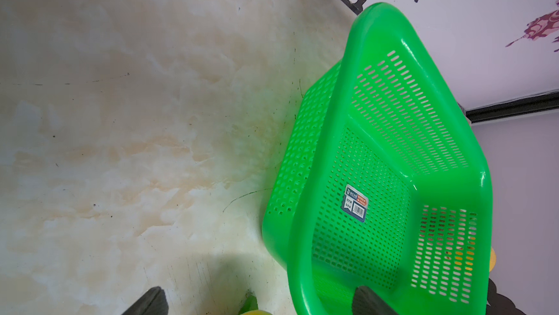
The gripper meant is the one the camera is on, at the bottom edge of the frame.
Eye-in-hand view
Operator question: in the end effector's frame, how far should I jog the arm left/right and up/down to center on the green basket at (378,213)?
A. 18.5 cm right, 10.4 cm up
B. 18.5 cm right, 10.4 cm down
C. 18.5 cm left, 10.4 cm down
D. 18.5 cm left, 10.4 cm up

B

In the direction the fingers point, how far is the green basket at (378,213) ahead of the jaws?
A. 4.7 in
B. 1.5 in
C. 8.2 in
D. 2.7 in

C

